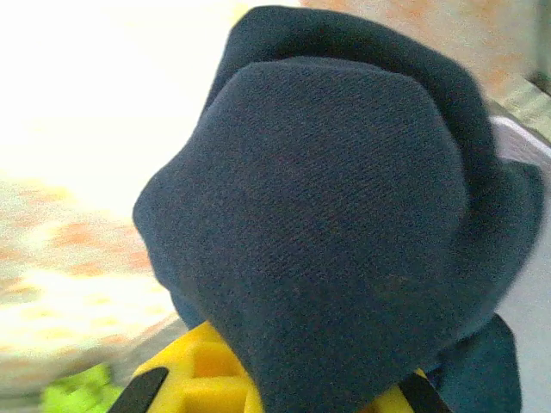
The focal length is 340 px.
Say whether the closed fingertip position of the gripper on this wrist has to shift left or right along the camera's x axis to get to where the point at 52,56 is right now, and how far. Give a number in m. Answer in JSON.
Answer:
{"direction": "left", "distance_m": 0.192}

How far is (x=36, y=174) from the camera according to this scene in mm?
364

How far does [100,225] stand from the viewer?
1.490 ft

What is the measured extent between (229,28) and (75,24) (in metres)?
0.126

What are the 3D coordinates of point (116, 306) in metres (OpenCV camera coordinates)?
(-0.303, 0.193, 0.624)

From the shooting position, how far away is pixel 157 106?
34.6 cm

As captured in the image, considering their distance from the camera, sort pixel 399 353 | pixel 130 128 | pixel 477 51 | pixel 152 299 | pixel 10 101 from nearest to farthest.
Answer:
pixel 399 353, pixel 10 101, pixel 130 128, pixel 477 51, pixel 152 299

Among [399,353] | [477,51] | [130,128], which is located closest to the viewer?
[399,353]

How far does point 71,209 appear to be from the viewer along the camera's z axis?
41.6cm

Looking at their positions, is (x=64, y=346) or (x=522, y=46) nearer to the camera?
(x=522, y=46)

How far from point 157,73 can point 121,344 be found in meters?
0.658

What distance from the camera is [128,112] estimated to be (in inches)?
13.44

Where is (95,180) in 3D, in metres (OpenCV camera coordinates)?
(-0.216, -0.028, 0.394)

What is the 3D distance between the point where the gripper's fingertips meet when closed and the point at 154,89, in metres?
0.306

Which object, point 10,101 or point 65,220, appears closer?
point 10,101

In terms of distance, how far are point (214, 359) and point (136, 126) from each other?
33.8 cm

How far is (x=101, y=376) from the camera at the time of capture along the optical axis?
0.717 m

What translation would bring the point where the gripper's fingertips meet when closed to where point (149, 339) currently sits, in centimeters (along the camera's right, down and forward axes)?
(-27.4, 25.1, 61.1)

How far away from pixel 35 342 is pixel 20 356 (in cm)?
6.4

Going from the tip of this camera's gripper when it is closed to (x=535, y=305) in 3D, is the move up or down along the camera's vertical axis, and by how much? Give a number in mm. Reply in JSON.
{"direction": "down", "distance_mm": 76}

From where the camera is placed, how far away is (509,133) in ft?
1.236

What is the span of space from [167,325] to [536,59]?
774 millimetres

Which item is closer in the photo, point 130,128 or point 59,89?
point 59,89

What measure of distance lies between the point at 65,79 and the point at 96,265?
31.2 centimetres

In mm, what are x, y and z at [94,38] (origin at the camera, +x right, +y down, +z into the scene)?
(-156, -139, 281)

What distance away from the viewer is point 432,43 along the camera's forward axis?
1.276ft

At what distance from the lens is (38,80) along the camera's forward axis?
29.3 centimetres
